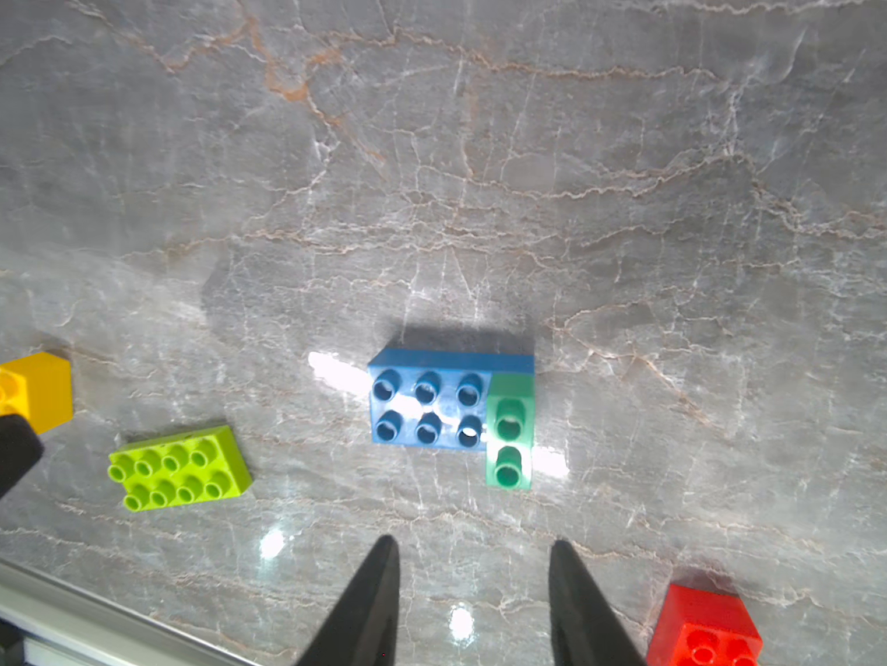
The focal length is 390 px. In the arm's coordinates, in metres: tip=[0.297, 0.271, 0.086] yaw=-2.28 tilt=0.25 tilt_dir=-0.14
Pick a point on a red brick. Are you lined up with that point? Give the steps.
Red brick: pixel (704, 641)
Spot straight below the gripper: (487, 473)
Gap right in the picture ≈ 0.088 m
Gap up in the picture ≈ -0.080 m
Picture right, in the arm's axes = (cos(yaw), sin(yaw)) = (cos(-2.28), sin(-2.28)) = (-0.651, -0.759)
Picture up, in the arm's axes = (-sin(yaw), cos(yaw)) = (0.759, -0.651)
Move = gap right × picture right + gap up × picture up = 0.088 × (-0.651, -0.759) + (-0.080) × (0.759, -0.651) = (-0.118, -0.015) m
New position = tip + move = (0.297, 0.271) + (-0.118, -0.015) = (0.179, 0.256) m
Distance to move = √((-0.118)² + (-0.015)²) = 0.119 m
Lined up (within 0.02 m)? 0.119 ≥ 0.02, so no
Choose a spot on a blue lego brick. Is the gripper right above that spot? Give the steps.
Blue lego brick: pixel (427, 402)
Spot straight below the gripper: (487, 473)
Gap right in the picture ≈ -0.024 m
Gap up in the picture ≈ 0.015 m
Picture right, in the arm's axes = (cos(yaw), sin(yaw)) = (cos(-2.28), sin(-2.28)) = (-0.651, -0.759)
Picture up, in the arm's axes = (-sin(yaw), cos(yaw)) = (0.759, -0.651)
Move = gap right × picture right + gap up × picture up = -0.024 × (-0.651, -0.759) + 0.015 × (0.759, -0.651) = (0.027, 0.008) m
New position = tip + move = (0.297, 0.271) + (0.027, 0.008) = (0.324, 0.279) m
Distance to move = √(0.027² + 0.008²) = 0.028 m
Lined up (within 0.02 m)? 0.028 ≥ 0.02, so no
